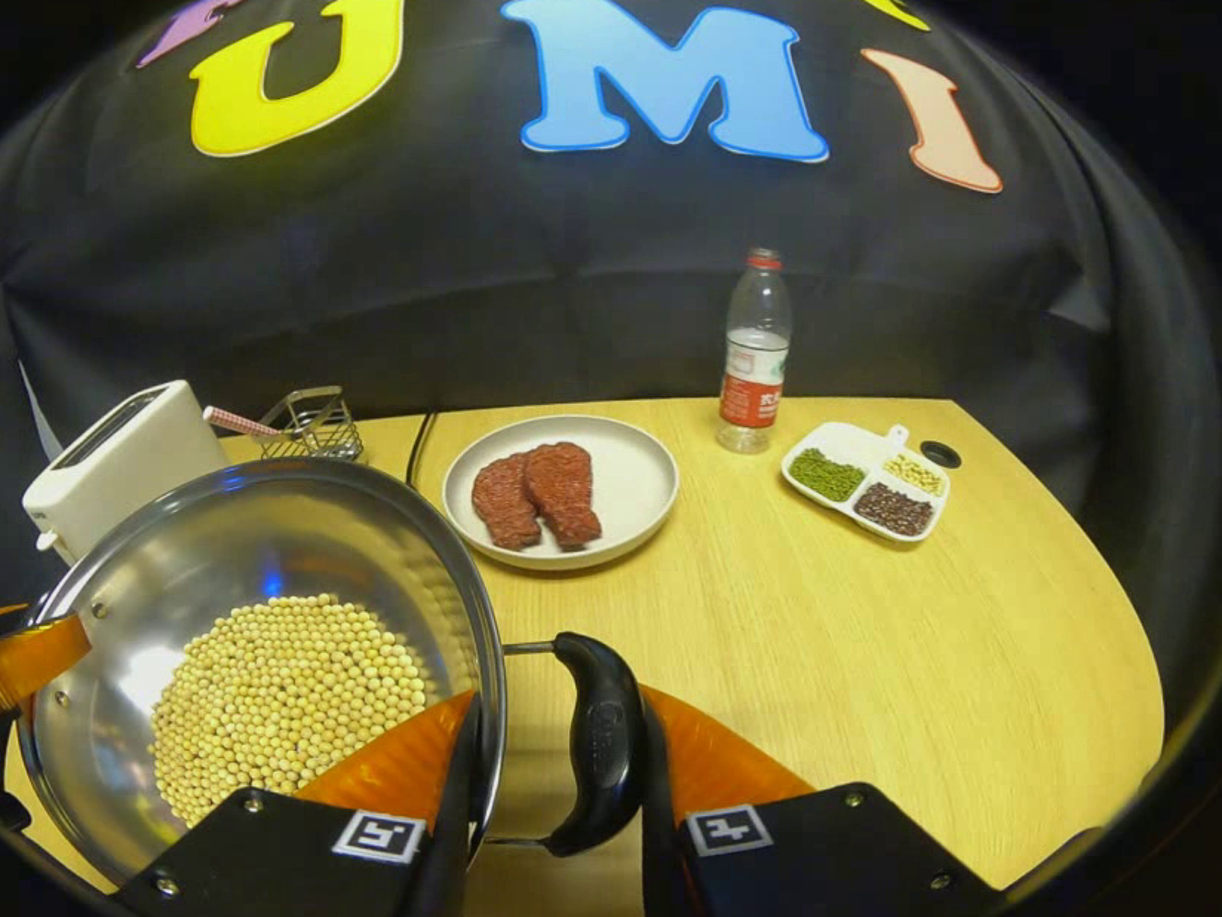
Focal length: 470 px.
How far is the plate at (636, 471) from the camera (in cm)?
41.2
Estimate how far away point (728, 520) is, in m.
0.386
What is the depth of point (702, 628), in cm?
30.2
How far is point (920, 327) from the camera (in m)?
0.444
